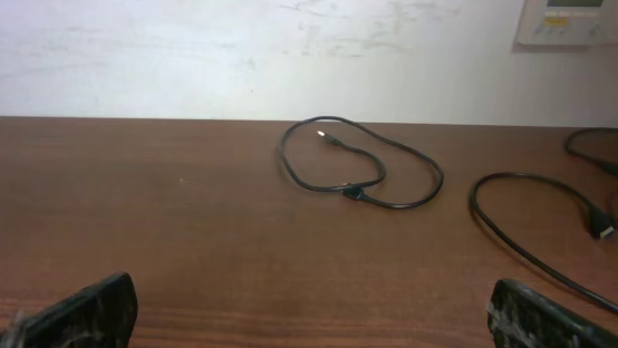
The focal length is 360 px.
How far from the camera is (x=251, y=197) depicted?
43.4 centimetres

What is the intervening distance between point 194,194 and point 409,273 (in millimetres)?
262

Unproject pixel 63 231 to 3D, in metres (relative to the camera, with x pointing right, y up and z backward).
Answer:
(-0.255, -0.060, -0.378)

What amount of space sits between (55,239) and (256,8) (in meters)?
0.397

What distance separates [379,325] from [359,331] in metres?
0.018

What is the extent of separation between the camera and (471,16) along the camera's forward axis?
0.530 metres

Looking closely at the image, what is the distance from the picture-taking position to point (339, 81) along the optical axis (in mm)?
590

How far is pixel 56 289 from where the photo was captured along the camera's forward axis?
0.314 m

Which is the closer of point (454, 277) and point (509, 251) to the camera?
point (454, 277)

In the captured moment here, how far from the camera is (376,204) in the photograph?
0.422 meters

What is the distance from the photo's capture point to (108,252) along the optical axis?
353mm

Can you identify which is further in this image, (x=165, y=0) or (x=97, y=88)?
(x=97, y=88)

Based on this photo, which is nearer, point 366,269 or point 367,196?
point 366,269

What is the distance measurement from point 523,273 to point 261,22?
1.550ft

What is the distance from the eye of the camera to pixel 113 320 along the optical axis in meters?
0.087

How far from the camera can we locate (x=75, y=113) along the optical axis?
2.058ft

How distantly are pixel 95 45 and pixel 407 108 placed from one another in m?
0.515

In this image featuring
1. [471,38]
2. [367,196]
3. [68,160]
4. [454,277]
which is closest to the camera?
[454,277]

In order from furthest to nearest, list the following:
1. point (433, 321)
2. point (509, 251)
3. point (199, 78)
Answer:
point (199, 78), point (509, 251), point (433, 321)

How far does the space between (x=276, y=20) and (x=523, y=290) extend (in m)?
0.538

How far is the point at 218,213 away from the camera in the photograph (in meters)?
0.406

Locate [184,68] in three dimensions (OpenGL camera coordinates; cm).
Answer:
(-20.1, 17.1, -58.4)

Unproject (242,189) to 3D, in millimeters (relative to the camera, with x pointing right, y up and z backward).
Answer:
(-81, -18, -448)
